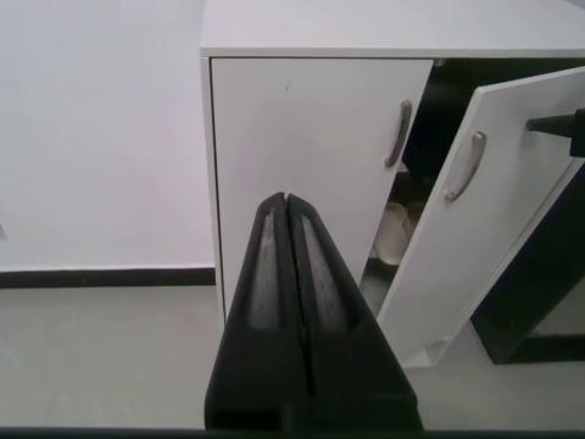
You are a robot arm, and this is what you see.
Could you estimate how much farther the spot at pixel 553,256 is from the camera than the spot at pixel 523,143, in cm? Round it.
36 cm
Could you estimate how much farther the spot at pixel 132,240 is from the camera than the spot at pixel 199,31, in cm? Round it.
35 cm
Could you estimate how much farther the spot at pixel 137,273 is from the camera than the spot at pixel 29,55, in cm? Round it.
44 cm
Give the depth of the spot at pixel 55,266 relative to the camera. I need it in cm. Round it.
111 cm
